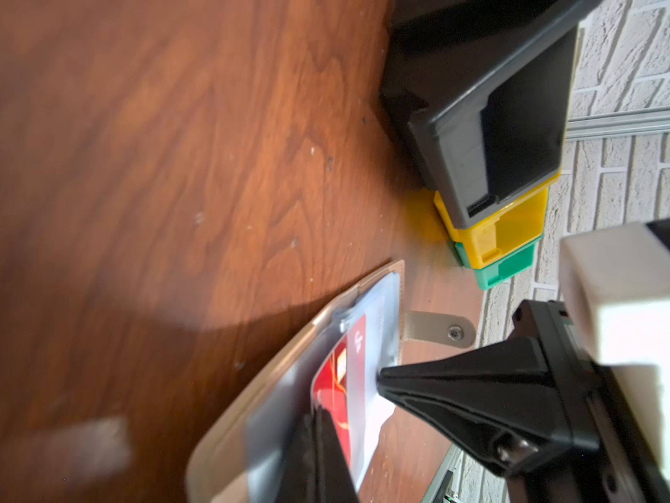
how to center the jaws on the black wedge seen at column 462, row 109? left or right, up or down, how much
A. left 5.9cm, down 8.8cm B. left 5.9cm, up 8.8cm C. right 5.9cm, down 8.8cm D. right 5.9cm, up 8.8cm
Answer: D
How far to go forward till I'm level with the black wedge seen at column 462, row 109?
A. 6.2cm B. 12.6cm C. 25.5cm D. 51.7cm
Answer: A
